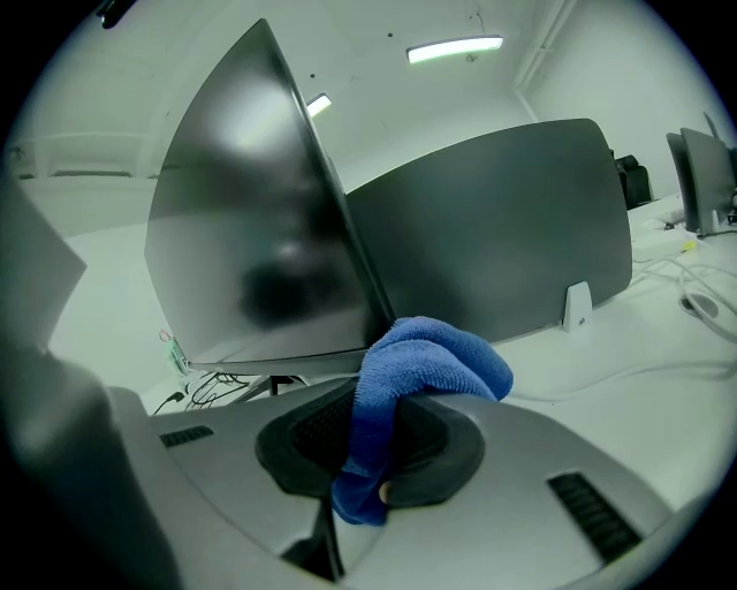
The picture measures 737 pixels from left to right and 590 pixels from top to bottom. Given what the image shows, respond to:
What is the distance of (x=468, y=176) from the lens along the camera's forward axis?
145mm

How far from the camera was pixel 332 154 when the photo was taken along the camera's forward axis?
8.641 ft

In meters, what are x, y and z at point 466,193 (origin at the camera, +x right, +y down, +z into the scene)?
(0.096, -0.104, 0.153)

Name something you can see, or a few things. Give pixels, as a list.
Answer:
- blue cloth (432, 358)

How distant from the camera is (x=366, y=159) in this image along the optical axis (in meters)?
2.563

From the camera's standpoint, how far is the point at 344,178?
277.8 centimetres

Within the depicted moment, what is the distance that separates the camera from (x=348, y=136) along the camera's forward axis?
242.2cm

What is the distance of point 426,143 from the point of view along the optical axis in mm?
2213

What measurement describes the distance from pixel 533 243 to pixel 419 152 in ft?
10.293

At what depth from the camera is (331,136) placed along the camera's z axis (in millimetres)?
2396

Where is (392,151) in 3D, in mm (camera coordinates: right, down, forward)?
(300, -2350, 2409)

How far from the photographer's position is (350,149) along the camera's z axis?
2.531 m

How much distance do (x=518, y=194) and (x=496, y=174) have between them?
0.098 ft
